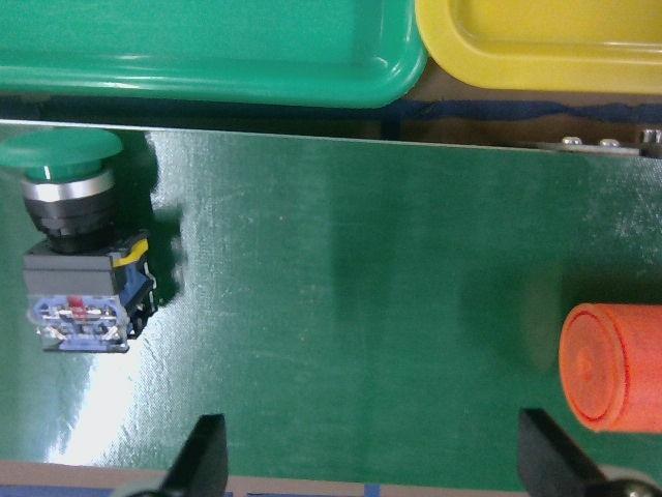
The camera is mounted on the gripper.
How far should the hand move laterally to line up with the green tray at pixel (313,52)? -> left 2.1 cm
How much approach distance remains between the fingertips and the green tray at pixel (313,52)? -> 9.1 cm
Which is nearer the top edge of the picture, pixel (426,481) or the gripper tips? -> the gripper tips
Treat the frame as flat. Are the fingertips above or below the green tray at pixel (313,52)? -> below
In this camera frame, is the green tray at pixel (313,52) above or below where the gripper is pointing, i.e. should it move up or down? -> up
